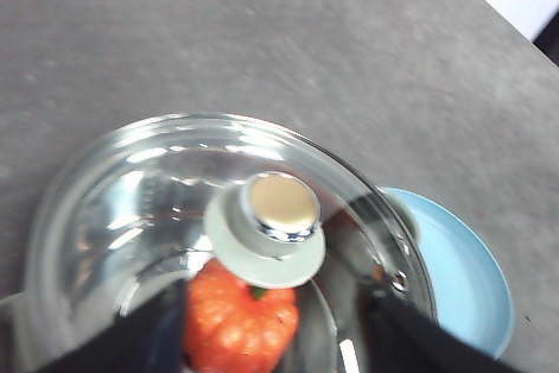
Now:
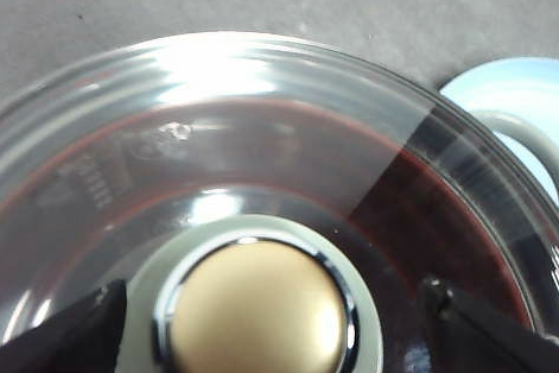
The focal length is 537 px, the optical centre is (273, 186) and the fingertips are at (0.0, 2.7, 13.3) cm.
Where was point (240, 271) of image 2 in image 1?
[275, 185]
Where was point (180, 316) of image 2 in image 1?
[253, 194]
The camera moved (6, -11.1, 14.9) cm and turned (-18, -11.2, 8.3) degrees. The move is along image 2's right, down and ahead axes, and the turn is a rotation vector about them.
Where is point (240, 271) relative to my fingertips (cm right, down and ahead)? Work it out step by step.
Match in image 1: (275, 185)
Lens distortion: small
Corrected for the turn = (275, 185) rotated by (18, 11.2, -8.3) degrees = (372, 0)
Shift in y = 0 − 271 = -271 px
Pixels from centre = 0 − 186 = -186 px
Depth = (focal length × move down − pixels from centre × move ahead) / shift = (537 × (-11.1) − (-186) × 14.9) / (-271) = (-5960.7 − (-2771.4)) / (-271) = -3189.3 / (-271) = 11.8 cm
Right of the camera = (x − centre x) × depth / focal length = (240 − 273) × 11.8 / 537 = -0.7 cm
Down from the camera = (y − centre y) × depth / focal length = (271 − 186) × 11.8 / 537 = 1.9 cm
Offset = (right, down, depth) − fingertips = (-0.7, 1.9, 11.8) − (0.0, 2.7, 13.3) = (-0.7, -0.8, -1.5) cm
Between the fingers? maybe
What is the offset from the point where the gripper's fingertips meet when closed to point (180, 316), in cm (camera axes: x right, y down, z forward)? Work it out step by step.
Match in image 1: (253, 194)
Lens distortion: small
Corrected for the turn = (253, 194) rotated by (18, 11.2, -8.3) degrees = (349, 14)
Shift in y = 14 − 316 = -302 px
Pixels from centre = 14 − 186 = -172 px
Depth = (focal length × move down − pixels from centre × move ahead) / shift = (537 × (-11.1) − (-172) × 14.9) / (-302) = (-5960.7 − (-2562.8)) / (-302) = -3397.9 / (-302) = 11.3 cm
Right of the camera = (x − centre x) × depth / focal length = (180 − 273) × 11.3 / 537 = -2.0 cm
Down from the camera = (y − centre y) × depth / focal length = (316 − 186) × 11.3 / 537 = 2.7 cm
Offset = (right, down, depth) − fingertips = (-2.0, 2.7, 11.3) − (0.0, 2.7, 13.3) = (-2.0, 0.0, -2.0) cm
Between the fingers? yes
